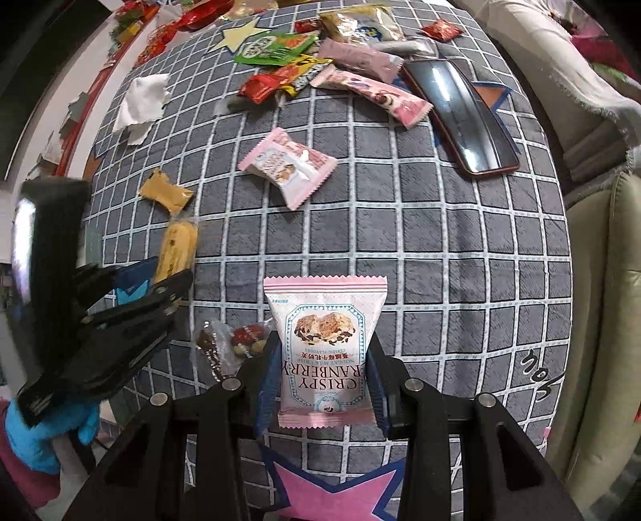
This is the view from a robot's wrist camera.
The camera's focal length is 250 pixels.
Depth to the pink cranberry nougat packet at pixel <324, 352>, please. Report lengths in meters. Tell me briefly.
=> About 0.103m from the camera.
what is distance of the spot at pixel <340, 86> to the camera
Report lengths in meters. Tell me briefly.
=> Looks like 0.204m.
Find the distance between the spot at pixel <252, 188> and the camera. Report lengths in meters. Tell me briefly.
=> Roughly 0.221m.
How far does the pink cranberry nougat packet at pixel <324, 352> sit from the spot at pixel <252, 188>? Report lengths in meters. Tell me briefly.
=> About 0.179m apart.
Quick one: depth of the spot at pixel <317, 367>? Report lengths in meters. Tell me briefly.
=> Looks like 0.103m.
